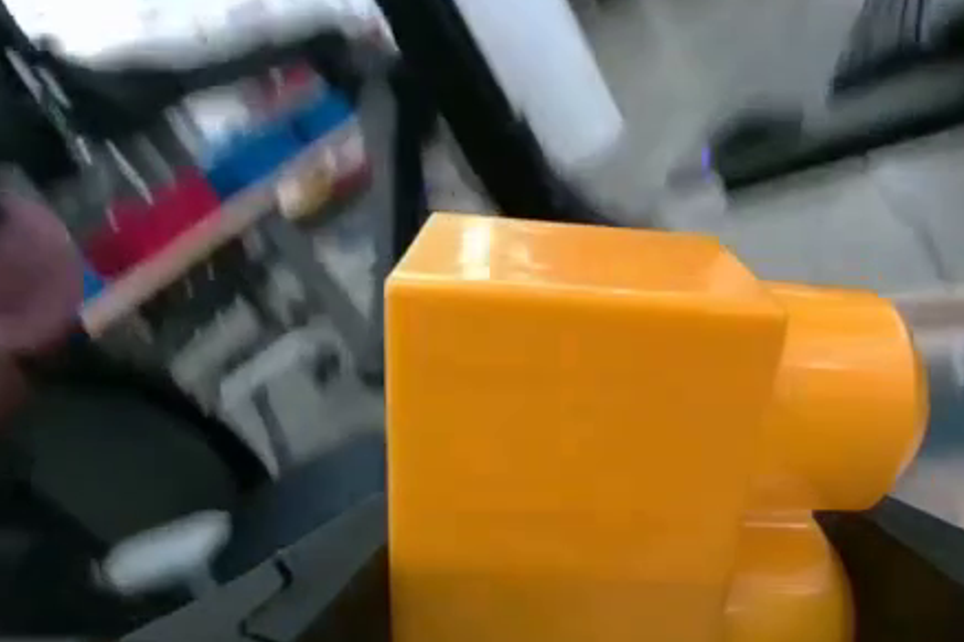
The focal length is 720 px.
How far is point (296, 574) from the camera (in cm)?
7.1
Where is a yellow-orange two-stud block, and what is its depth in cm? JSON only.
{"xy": [651, 402], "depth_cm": 7.1}
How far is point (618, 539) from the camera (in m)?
0.08
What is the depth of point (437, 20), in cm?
41.1
